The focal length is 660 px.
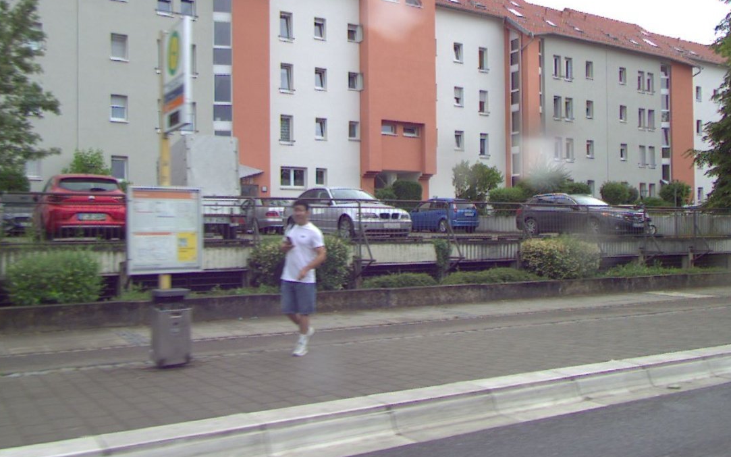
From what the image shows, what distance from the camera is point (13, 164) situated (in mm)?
10026

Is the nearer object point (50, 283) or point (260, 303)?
point (50, 283)

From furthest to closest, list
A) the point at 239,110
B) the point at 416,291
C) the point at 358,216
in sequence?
1. the point at 239,110
2. the point at 358,216
3. the point at 416,291

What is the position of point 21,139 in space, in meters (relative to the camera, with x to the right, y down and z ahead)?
(-5.73, -1.42, 10.74)

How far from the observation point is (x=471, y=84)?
4265cm

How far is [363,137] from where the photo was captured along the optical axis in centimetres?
3734

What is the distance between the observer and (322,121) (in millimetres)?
36685

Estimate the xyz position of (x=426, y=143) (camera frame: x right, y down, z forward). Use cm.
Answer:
(356, -484, 3951)

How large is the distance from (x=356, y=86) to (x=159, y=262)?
105 ft

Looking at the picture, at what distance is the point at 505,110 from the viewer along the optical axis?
44082mm

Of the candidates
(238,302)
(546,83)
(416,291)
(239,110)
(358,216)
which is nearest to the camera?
(238,302)

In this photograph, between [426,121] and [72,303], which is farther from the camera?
[426,121]

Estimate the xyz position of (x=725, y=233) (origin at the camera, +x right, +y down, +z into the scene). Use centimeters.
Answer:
(1198, 17, 2289)

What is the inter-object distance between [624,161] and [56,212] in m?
45.0

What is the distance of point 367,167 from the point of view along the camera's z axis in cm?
3749

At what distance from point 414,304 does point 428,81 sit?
28.2 metres

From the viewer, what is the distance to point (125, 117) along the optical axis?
29.6m

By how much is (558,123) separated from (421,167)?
39.6 feet

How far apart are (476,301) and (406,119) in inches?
1040

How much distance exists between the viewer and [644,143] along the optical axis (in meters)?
51.1

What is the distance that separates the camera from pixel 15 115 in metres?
10.5

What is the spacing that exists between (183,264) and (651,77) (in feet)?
169

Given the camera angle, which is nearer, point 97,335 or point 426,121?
point 97,335
